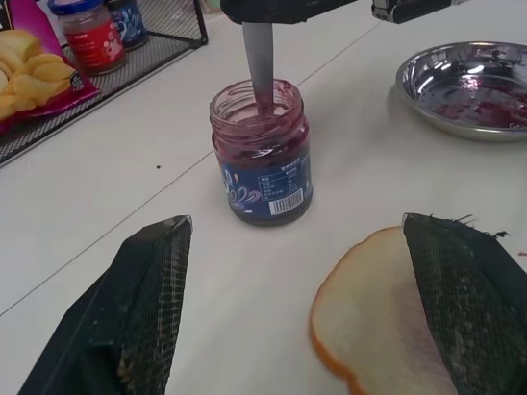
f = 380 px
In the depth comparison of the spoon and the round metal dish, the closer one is the spoon.
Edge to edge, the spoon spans 0.013 m.
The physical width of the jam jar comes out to 0.052 m.
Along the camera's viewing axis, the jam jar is 0.202 m out.
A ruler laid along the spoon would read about 0.044 m.
